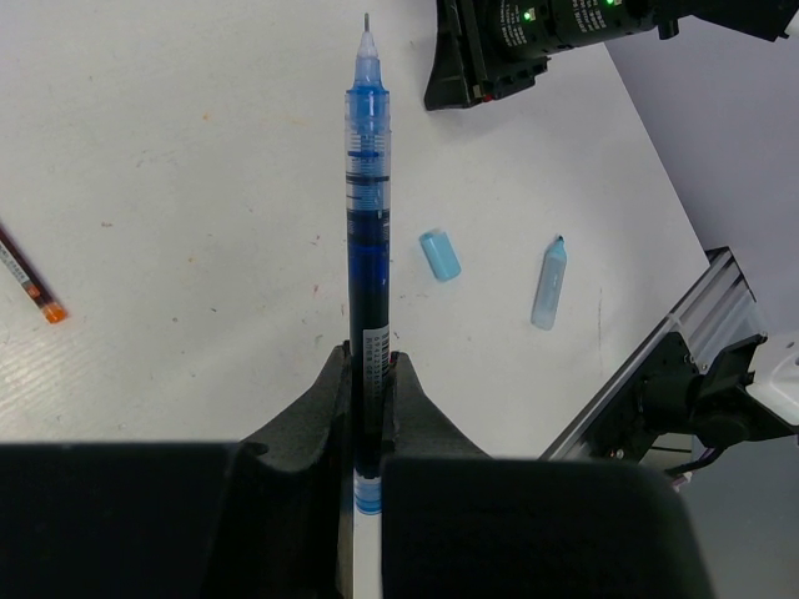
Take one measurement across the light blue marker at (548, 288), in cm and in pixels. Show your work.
Actual size ≈ 10.1 cm
Edge pixels: (541, 328), (559, 236)
Apparent size = √((559 - 541)² + (328 - 236)²) = 94 px
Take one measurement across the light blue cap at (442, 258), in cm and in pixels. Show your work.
Actual size ≈ 4.6 cm
Edge pixels: (430, 230), (451, 278)
Apparent size = √((451 - 430)² + (278 - 230)²) = 52 px
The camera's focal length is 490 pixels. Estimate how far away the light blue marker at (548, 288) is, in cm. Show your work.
Depth = focal length · actual size / apparent size = 490 · 10.1 / 94 = 52.6 cm
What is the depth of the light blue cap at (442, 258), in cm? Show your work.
Depth = focal length · actual size / apparent size = 490 · 4.6 / 52 = 43.3 cm
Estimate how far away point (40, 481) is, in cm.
3.3
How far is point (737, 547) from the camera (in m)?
0.600
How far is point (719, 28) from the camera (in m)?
0.557
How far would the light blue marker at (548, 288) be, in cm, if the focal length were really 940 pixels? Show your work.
Depth = focal length · actual size / apparent size = 940 · 10.1 / 94 = 101.0 cm
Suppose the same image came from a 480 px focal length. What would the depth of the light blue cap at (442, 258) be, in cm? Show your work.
Depth = focal length · actual size / apparent size = 480 · 4.6 / 52 = 42.5 cm
